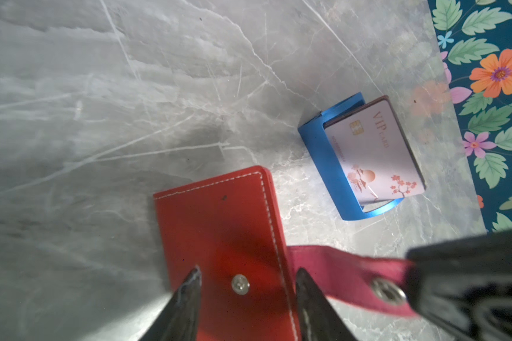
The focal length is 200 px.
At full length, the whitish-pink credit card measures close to 88 mm.
